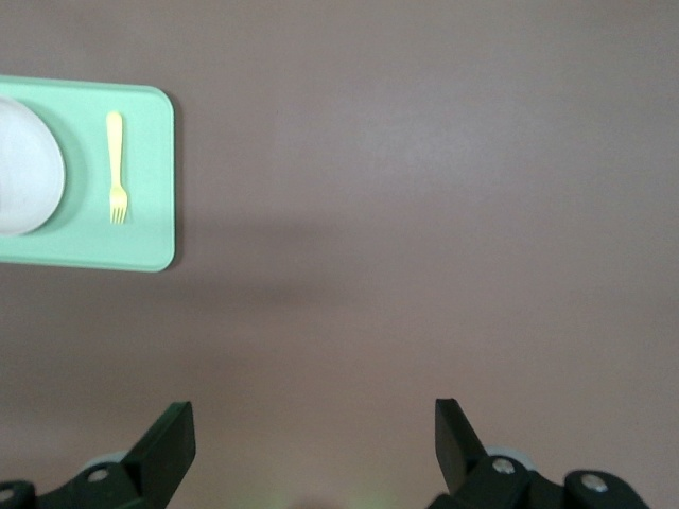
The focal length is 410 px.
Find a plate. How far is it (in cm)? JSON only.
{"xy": [28, 164], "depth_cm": 59.8}
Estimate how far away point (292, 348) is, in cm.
65.1
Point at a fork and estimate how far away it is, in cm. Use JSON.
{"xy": [115, 171], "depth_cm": 59.7}
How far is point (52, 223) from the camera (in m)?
0.62
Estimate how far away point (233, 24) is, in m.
0.56
